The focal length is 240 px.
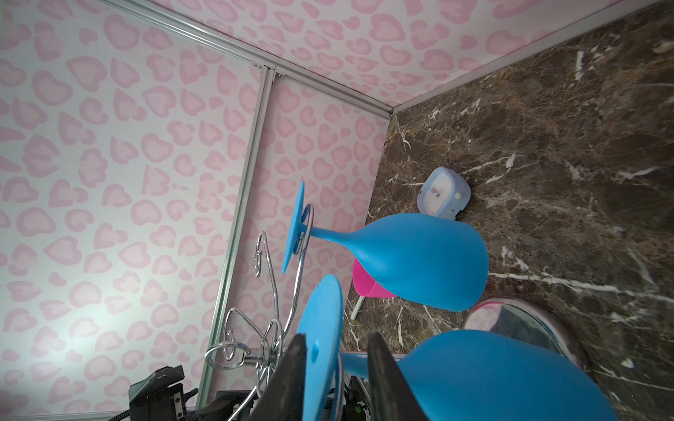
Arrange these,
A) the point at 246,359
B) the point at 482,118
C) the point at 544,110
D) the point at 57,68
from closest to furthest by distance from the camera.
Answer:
the point at 246,359 < the point at 544,110 < the point at 482,118 < the point at 57,68

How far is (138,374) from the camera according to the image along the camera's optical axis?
69.9 cm

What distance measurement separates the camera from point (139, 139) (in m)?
0.621

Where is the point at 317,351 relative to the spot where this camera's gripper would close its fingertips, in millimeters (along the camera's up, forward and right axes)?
(-12, 19, -7)

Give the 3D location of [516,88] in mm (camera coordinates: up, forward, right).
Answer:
(186, 381, 293)

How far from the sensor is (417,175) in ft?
1.873

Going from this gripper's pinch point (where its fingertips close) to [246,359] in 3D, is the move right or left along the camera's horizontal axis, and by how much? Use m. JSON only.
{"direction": "left", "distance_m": 0.072}

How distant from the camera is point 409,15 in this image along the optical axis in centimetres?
40.5

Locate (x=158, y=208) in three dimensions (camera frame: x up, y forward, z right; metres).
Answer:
(0.009, 0.656, -0.492)

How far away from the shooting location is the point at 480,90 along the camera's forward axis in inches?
17.63

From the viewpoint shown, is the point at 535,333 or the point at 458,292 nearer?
the point at 458,292

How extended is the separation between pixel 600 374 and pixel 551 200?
18.2 centimetres

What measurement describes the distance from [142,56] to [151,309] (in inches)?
25.34

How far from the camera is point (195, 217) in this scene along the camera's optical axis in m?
0.687

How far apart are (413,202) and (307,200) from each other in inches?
13.83

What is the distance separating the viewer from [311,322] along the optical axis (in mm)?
139

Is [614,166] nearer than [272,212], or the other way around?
[614,166]

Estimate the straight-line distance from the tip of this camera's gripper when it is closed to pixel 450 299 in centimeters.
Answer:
15.9

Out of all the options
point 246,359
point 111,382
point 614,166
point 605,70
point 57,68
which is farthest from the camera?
point 111,382

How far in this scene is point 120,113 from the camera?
60.2 centimetres

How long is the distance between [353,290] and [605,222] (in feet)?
1.975

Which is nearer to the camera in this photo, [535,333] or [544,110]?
[535,333]

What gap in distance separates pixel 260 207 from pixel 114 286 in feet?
1.437

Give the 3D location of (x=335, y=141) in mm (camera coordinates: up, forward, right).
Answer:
(216, 778, 0)

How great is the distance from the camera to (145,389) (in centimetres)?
33.3

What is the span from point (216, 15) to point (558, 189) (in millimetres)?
742

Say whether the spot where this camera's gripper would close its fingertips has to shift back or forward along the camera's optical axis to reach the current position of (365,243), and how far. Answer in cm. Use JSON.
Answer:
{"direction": "forward", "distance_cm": 12.0}
